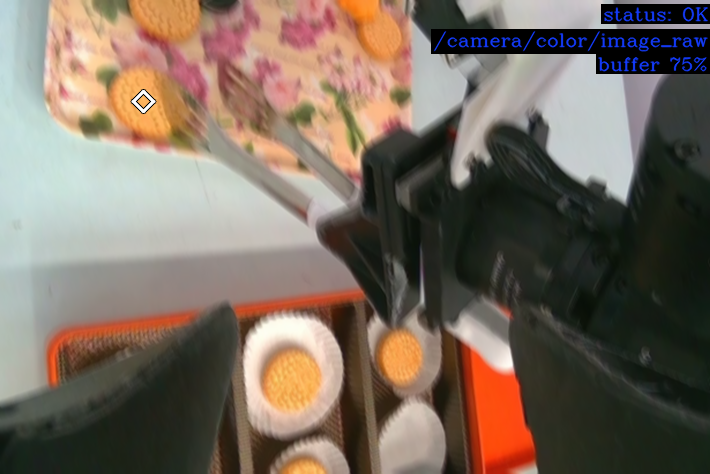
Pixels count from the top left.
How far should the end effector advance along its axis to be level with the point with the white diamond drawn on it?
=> 0.225 m.
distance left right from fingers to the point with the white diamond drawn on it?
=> 0.163 m to the left.
